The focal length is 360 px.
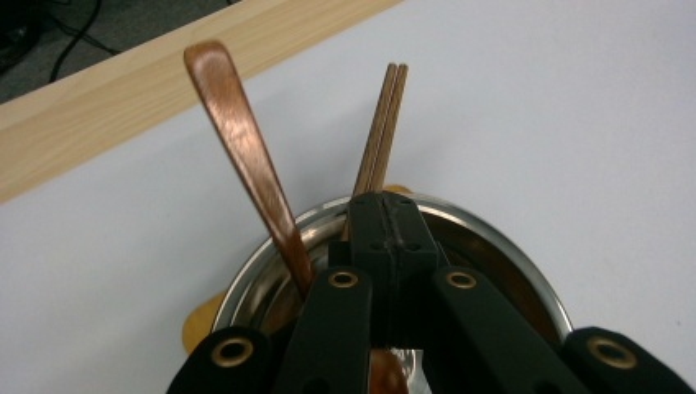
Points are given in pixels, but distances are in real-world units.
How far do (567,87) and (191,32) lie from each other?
11.03 inches

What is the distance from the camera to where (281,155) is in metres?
0.216

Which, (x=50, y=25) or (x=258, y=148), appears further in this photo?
(x=50, y=25)

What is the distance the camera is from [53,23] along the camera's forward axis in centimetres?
121.7

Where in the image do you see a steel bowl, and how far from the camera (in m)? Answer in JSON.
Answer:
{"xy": [485, 247], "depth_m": 0.136}

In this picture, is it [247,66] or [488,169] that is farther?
[247,66]

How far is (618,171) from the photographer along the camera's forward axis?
214 mm

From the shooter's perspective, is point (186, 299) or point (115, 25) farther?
point (115, 25)

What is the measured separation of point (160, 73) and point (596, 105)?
1.005 ft

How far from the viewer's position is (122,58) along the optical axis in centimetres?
26.9

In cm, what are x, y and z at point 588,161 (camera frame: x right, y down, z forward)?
(14.7, -2.2, 21.6)

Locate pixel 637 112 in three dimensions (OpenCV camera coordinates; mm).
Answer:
(189, -55, 230)

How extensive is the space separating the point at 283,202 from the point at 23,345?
0.536ft

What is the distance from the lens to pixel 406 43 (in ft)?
0.824

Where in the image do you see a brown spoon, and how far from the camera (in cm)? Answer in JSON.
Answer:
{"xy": [247, 155], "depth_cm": 13.3}

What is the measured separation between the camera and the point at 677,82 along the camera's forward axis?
0.240 meters

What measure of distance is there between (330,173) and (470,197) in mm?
83

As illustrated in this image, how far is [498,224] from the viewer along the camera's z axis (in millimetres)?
200

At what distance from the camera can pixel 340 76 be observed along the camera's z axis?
9.41 inches
